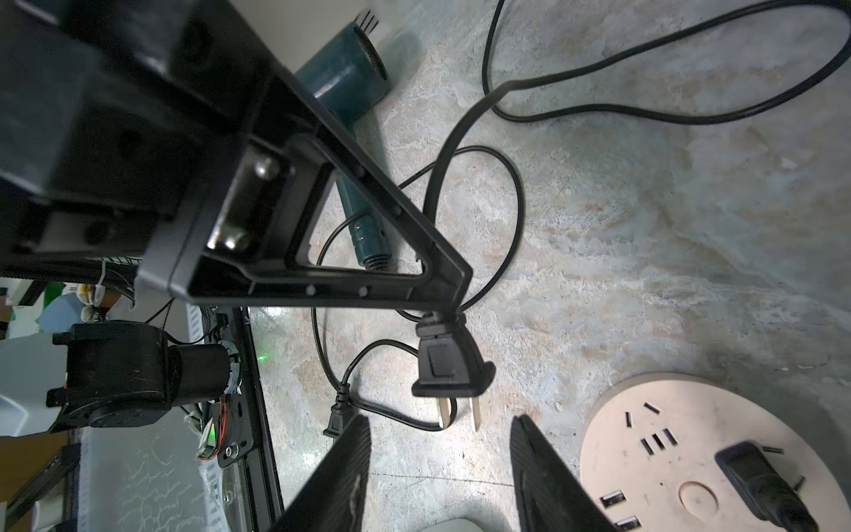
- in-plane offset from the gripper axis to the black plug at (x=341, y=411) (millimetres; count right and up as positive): [-86, -152]
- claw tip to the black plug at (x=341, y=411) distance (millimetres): 217
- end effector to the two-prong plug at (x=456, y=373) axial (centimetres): 0.9
